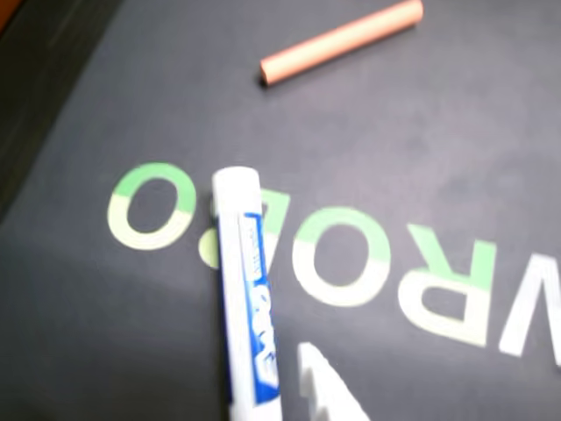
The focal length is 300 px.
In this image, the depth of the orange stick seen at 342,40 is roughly 14.1 centimetres.
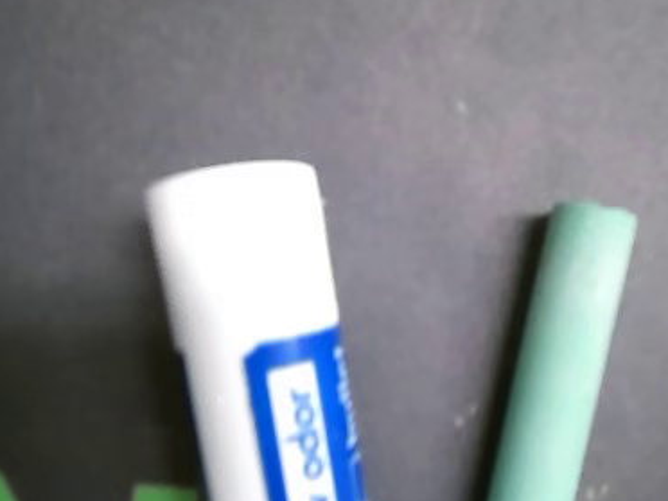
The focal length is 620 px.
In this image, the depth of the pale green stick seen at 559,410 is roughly 7.2 centimetres.
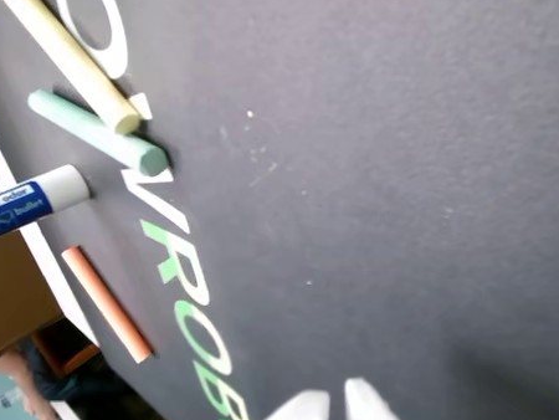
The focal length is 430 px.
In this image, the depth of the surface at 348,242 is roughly 10.0 centimetres.
